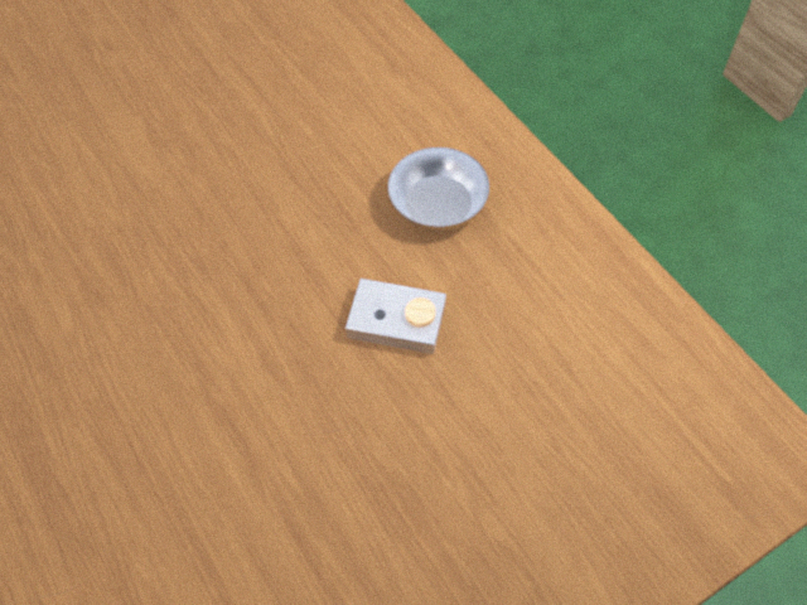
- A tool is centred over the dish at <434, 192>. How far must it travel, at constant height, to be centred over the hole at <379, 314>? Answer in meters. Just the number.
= 0.166
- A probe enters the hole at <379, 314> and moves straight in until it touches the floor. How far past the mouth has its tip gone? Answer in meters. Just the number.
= 0.012
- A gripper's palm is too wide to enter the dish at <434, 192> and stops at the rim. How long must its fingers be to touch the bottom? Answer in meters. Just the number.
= 0.028
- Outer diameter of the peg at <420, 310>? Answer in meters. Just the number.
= 0.030
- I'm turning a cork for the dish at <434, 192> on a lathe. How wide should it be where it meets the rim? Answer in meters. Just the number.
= 0.104
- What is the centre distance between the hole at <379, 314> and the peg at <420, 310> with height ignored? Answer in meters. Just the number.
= 0.040
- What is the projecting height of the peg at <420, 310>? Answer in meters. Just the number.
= 0.008
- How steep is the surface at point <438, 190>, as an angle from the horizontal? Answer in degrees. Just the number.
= 0
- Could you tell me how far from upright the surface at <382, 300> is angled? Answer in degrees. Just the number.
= 90
